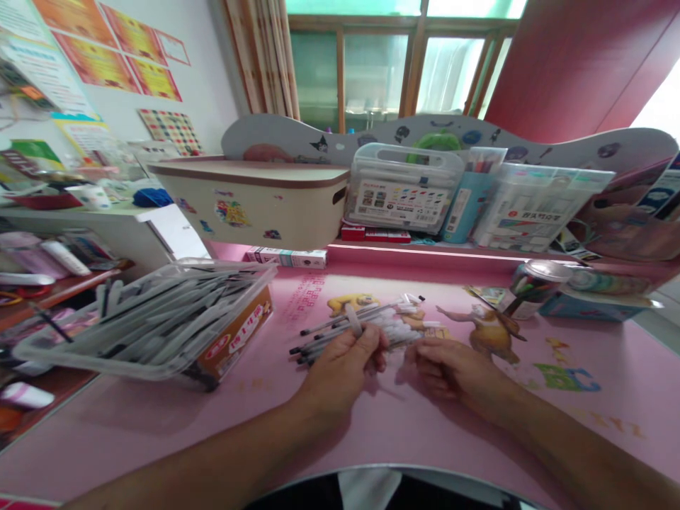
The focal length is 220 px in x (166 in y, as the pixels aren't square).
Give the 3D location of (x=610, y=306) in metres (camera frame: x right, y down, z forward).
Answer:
(0.461, 0.118, 0.319)

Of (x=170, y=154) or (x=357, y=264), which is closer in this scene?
(x=357, y=264)

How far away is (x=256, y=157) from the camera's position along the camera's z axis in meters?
0.418

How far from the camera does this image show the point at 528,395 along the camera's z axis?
0.192 meters

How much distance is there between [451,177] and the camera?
1.006 ft

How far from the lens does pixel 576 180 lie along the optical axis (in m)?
0.230

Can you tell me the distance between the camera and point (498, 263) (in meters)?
0.547

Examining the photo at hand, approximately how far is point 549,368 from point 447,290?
0.212 meters

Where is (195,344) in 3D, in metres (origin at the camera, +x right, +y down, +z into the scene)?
(-0.133, 0.111, 0.228)

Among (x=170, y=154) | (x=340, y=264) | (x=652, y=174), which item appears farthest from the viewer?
(x=170, y=154)

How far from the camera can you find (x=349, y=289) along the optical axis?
46.2 cm

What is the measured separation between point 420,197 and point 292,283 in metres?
0.337

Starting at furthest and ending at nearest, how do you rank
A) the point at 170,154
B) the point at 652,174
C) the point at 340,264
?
the point at 170,154 → the point at 340,264 → the point at 652,174

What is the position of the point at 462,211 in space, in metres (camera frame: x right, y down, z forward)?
(0.194, -0.090, 0.321)

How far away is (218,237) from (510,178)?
421 millimetres

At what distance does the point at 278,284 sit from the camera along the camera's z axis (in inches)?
18.99

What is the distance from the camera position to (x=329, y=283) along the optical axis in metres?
0.483

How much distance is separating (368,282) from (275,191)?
1.035 ft

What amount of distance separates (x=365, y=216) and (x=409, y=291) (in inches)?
9.15

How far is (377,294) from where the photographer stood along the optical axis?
442mm

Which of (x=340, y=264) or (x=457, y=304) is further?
(x=340, y=264)

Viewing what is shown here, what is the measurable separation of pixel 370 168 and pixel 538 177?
0.219 meters

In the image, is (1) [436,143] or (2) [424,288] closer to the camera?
(1) [436,143]
